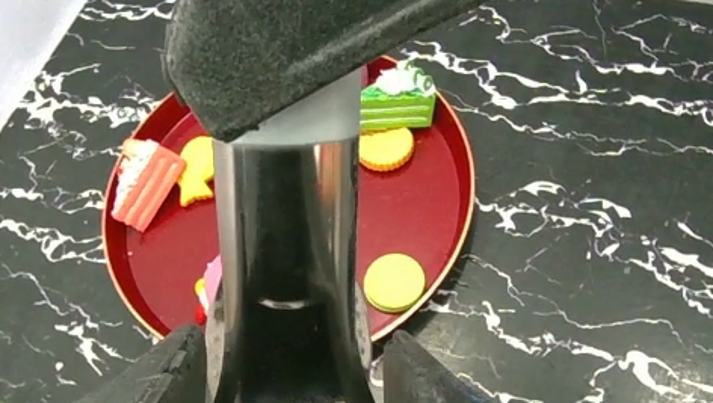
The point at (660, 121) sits 0.539 m from the camera.
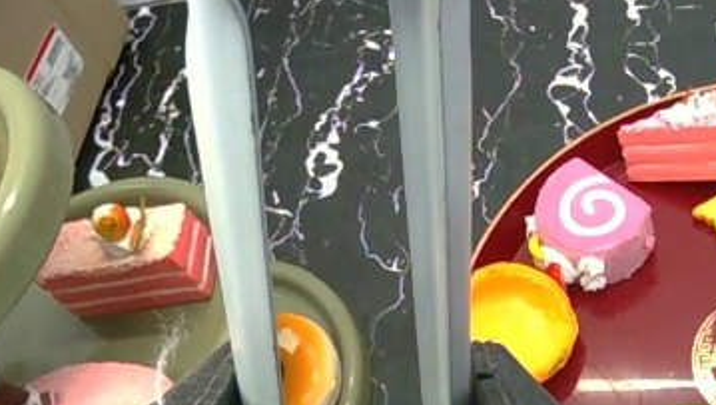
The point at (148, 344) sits 0.349 m from the camera.
